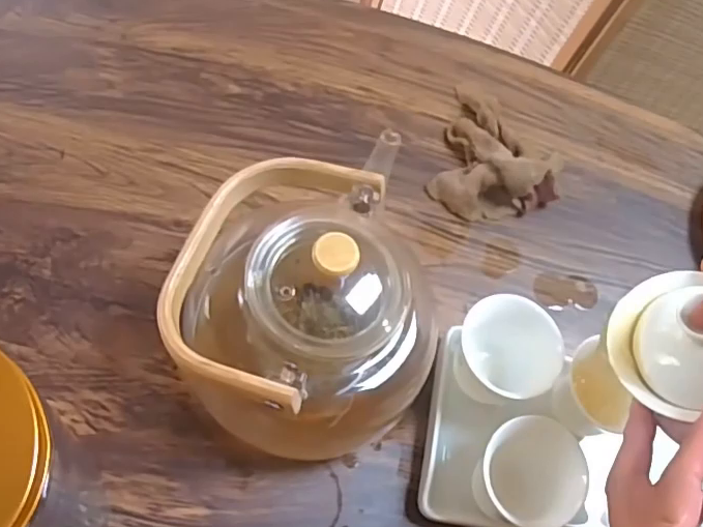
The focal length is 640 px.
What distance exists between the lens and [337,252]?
0.909 ft

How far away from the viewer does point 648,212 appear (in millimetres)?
521

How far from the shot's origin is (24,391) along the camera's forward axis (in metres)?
0.200

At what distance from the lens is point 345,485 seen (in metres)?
0.354

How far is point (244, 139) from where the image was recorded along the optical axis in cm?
46.6

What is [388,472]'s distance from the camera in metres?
0.360

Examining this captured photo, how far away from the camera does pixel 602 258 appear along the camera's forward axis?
481 mm

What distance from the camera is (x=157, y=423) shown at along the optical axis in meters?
0.352

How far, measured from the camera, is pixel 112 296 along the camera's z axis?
0.387m

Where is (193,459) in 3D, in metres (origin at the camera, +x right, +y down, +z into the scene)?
(-0.093, 0.108, 0.345)
